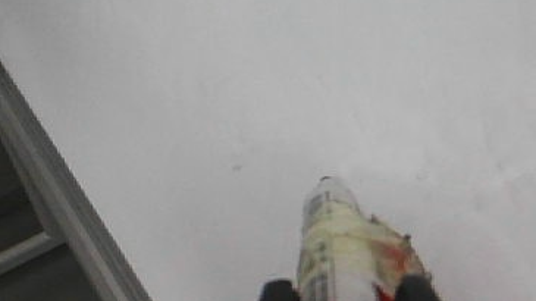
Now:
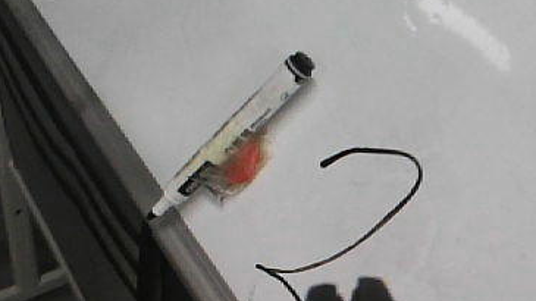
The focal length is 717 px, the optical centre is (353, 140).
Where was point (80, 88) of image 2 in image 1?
out of view
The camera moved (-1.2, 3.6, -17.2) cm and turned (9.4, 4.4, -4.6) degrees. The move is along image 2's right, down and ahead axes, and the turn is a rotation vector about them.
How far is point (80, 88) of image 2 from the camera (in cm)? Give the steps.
In image 1: out of view, so can't triangulate
Depth by eye ~ 51.2 cm
